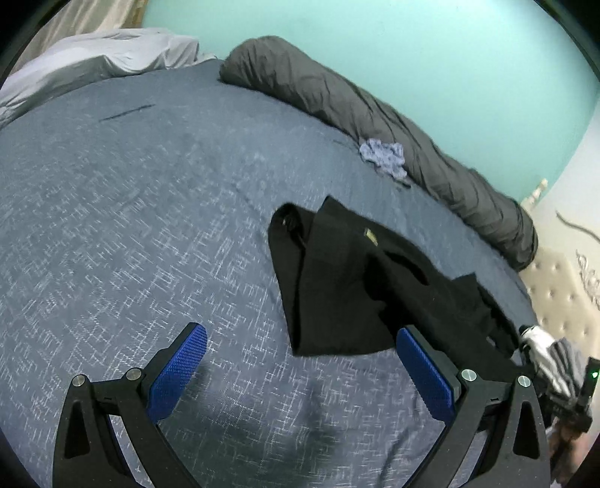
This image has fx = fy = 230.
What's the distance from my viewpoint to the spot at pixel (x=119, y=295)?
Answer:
149 millimeters.
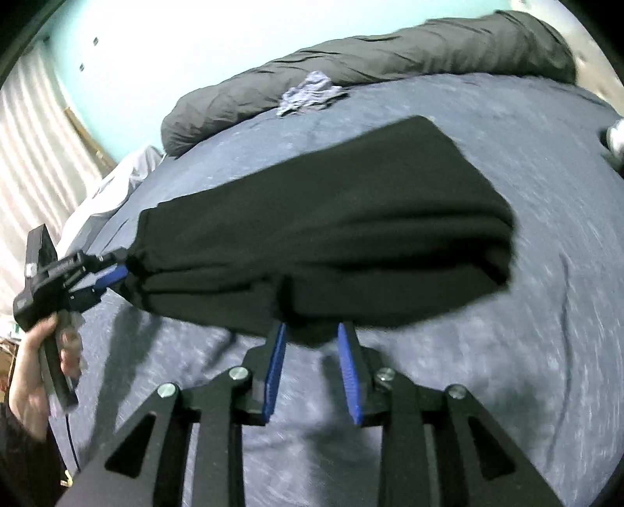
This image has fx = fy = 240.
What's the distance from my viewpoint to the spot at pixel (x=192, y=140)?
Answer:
820 millimeters.
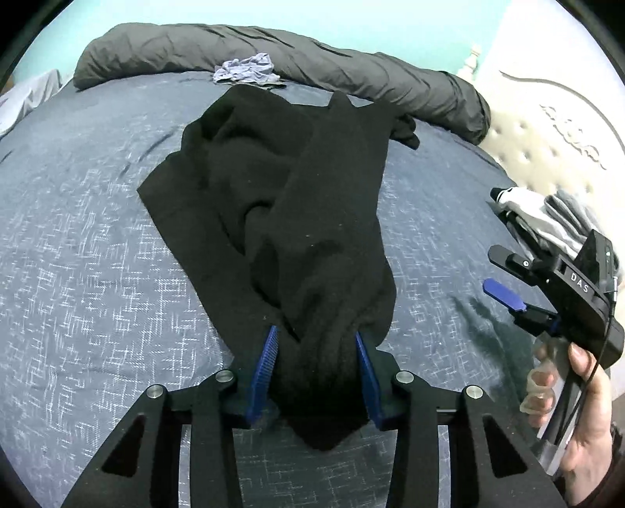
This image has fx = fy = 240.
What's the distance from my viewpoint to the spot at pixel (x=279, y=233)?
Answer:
145 millimeters.
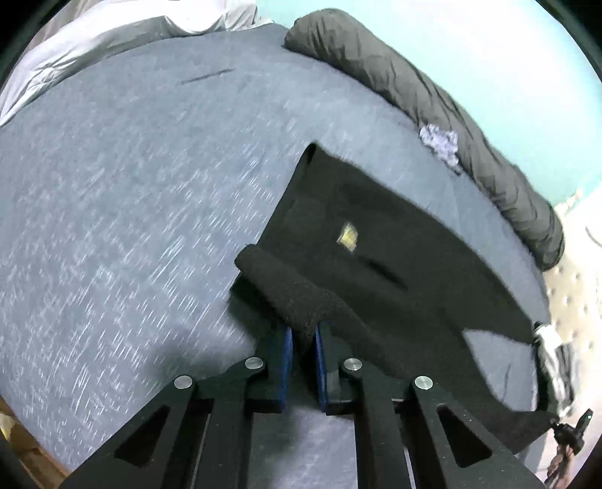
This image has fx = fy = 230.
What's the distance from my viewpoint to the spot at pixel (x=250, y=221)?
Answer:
236 millimeters.
